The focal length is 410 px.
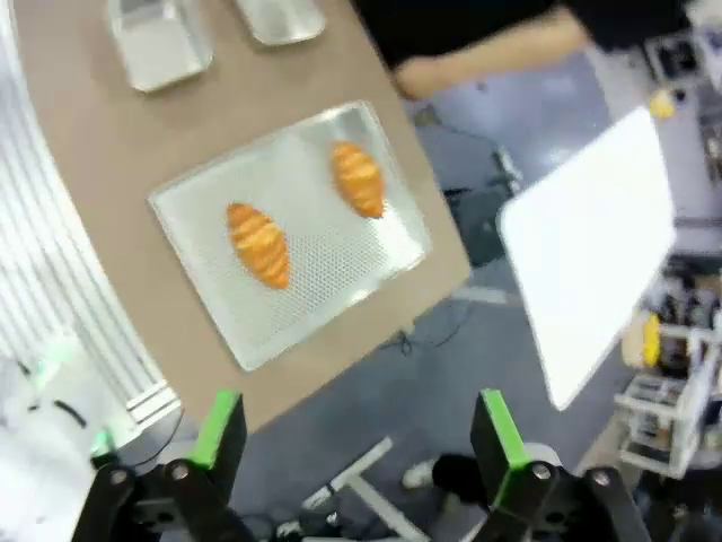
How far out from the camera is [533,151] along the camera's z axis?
2.215 metres

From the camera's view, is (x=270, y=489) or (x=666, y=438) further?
(x=666, y=438)

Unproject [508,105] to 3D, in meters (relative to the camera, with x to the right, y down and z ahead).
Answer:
(0.842, -0.998, 2.113)

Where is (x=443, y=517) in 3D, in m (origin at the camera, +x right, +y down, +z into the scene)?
(0.469, 1.366, 2.041)

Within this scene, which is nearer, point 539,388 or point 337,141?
point 337,141

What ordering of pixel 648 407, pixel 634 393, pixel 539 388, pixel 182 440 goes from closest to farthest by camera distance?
pixel 182 440 → pixel 539 388 → pixel 648 407 → pixel 634 393

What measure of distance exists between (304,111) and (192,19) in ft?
0.801

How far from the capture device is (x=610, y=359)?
2.787m

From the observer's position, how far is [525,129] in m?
2.182

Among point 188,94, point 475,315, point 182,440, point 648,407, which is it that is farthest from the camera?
point 648,407

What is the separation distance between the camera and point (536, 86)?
2252 millimetres

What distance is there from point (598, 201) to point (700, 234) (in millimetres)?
4634

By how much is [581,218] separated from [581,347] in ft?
1.219

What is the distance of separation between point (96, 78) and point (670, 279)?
4805mm

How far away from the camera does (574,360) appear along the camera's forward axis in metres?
1.055

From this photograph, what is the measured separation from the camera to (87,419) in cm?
52.2

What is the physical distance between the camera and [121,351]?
63.6 cm

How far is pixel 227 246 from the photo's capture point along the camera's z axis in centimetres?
59.0

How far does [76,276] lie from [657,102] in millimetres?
4566

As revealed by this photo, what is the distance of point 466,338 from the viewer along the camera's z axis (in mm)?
1998

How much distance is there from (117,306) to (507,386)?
2.065 metres

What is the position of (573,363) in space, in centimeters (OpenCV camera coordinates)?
(60.7, 24.1, 105.2)

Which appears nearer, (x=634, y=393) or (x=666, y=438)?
(x=666, y=438)
